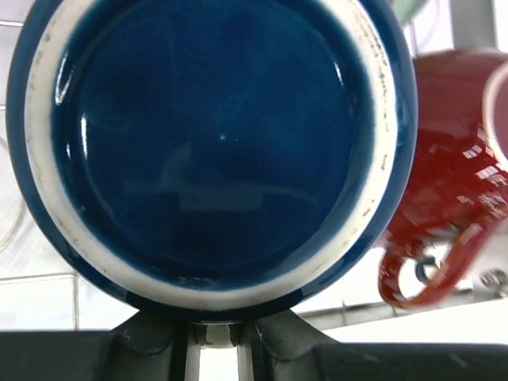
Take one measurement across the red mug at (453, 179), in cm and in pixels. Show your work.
Actual span ≈ 12.2 cm
Endpoints: (433, 304), (475, 50)
Apparent span = sqrt((475 - 433)^2 + (304 - 50)^2) = 257 px
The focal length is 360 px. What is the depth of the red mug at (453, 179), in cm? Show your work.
Depth = focal length * actual span / apparent span = 360 * 12.2 / 257 = 17.1 cm
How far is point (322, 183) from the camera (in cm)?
8.1
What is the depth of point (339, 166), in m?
0.080
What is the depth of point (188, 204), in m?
0.084
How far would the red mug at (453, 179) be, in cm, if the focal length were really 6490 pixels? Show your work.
Depth = focal length * actual span / apparent span = 6490 * 12.2 / 257 = 308.1 cm
